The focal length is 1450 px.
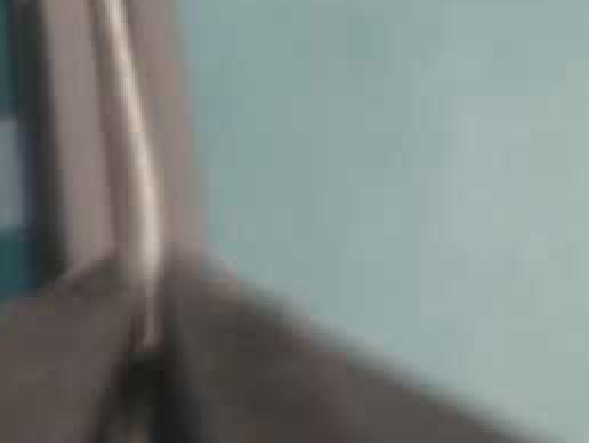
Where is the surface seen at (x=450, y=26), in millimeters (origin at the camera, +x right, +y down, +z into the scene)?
(27, -35, 264)

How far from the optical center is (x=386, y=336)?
132mm

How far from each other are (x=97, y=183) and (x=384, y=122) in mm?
79

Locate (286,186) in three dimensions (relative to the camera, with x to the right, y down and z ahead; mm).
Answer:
(-1, -6, 239)

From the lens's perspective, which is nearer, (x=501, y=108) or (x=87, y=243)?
(x=87, y=243)

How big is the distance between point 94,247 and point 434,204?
0.276 feet

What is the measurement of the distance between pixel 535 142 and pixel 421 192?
0.086ft

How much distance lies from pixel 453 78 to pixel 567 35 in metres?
0.027

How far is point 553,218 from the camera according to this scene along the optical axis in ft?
0.843

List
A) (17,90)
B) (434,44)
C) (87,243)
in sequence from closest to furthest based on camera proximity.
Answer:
(87,243)
(17,90)
(434,44)

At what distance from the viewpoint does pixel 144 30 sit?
194 mm

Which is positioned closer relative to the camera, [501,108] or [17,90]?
[17,90]

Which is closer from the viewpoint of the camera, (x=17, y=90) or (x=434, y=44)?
(x=17, y=90)

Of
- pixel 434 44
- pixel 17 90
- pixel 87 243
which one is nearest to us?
pixel 87 243

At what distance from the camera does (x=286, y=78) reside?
24.6cm

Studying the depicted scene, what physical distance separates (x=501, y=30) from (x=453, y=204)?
3.8 cm

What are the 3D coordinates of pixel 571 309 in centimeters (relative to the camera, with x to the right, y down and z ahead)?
(4.6, 1.5, 25.1)

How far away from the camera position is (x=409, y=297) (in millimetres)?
240

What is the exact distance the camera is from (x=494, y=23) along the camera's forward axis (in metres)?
0.268

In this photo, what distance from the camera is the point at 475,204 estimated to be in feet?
0.826

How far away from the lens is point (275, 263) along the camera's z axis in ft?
0.762

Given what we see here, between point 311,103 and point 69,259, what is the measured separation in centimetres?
7.7

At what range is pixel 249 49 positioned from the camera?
24.6 centimetres
